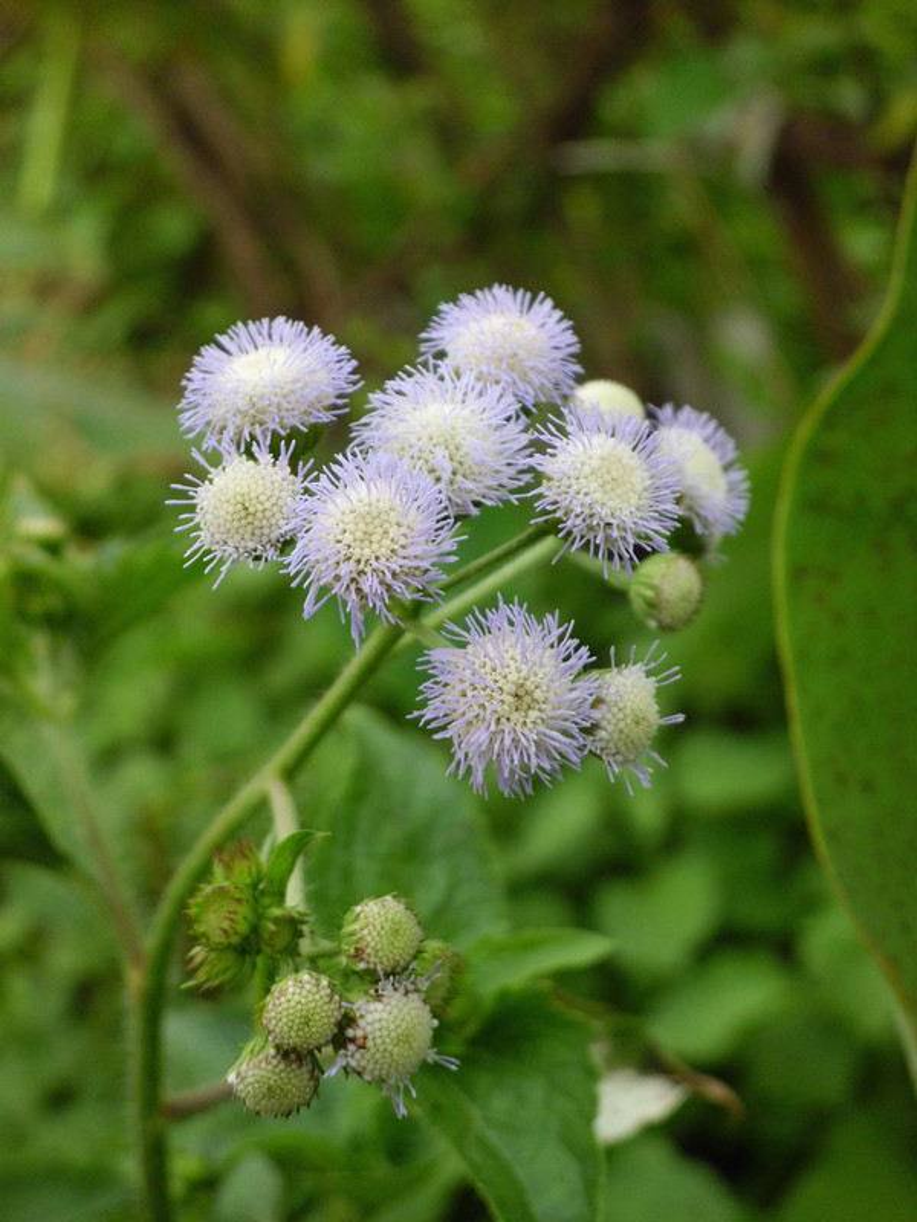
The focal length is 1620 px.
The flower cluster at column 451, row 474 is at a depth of 7.7 cm.
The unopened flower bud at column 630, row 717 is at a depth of 7.4 cm.
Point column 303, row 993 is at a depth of 7.1 cm.
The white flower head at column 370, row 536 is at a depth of 7.3 cm.
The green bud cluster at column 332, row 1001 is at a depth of 7.1 cm.
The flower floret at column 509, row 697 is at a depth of 7.2 cm.
